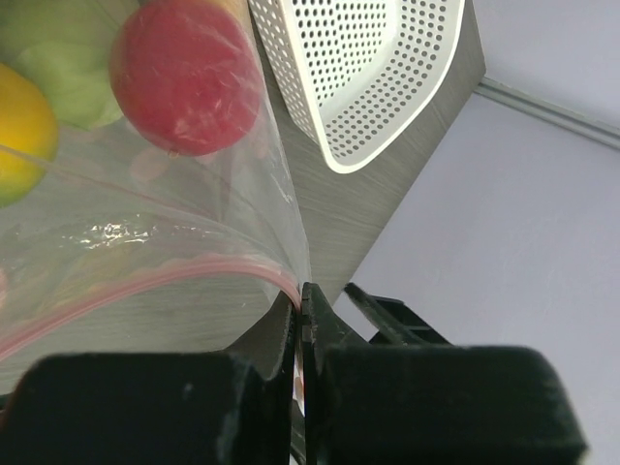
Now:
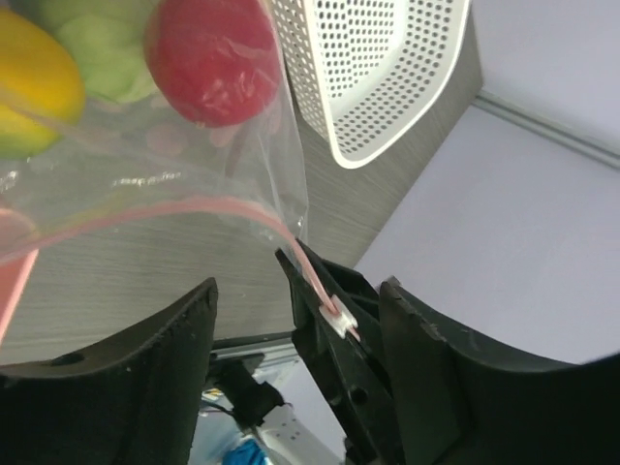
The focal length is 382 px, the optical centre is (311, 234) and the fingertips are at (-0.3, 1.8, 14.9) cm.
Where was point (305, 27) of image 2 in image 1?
[285, 30]
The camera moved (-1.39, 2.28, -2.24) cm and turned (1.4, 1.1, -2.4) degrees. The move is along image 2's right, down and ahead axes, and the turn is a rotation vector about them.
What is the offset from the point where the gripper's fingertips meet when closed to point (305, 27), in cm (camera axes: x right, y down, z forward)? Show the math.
Match in image 1: (285, 30)
Lens distortion: small
Corrected for the turn = (285, 30) rotated by (-1.4, -1.1, 2.4) degrees = (286, 41)
Parallax in x = 286 - 305 = -19 px
Pixels from centre = 286 - 311 = -25 px
Depth = (focal length * move right - pixels from centre * move ahead) / parallax = (382 * (-1.39) - (-25) * (-2.24)) / (-19) = (-530.98 - 56) / (-19) = -586.98 / (-19) = 30.9 cm
Right of the camera ~ -0.4 cm
Down from the camera ~ -16.9 cm
From the fingertips = (right, down, depth) - fingertips = (-0.4, -16.9, 30.9) - (-0.3, 1.8, 14.9) = (-0.1, -18.7, 16.0) cm
Between the fingers? no
